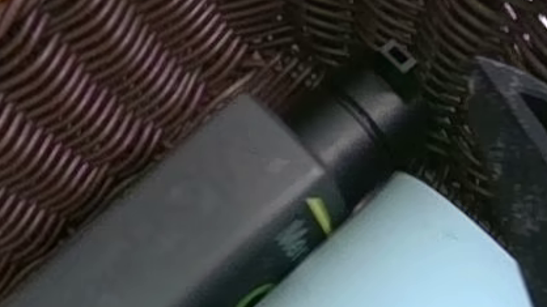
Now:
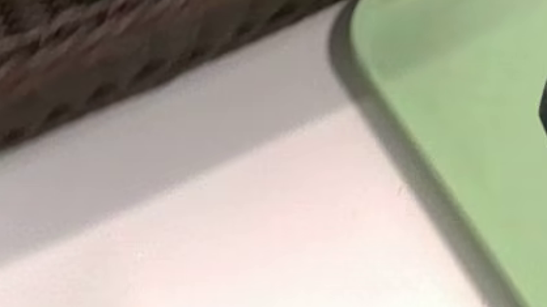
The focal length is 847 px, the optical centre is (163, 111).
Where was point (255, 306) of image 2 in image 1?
out of view
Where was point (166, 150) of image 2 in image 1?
out of view
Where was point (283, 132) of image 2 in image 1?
out of view
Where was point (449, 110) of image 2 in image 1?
out of view
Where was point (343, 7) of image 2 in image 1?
out of view
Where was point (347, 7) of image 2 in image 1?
out of view
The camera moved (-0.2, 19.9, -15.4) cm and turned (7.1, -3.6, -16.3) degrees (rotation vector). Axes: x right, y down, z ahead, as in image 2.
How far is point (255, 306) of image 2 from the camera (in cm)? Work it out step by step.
Same point in image 1: out of view, so can't triangulate
Estimated depth ≈ 32.1 cm
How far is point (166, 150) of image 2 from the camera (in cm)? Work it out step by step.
Same point in image 1: out of view, so can't triangulate
Estimated depth ≈ 36.1 cm
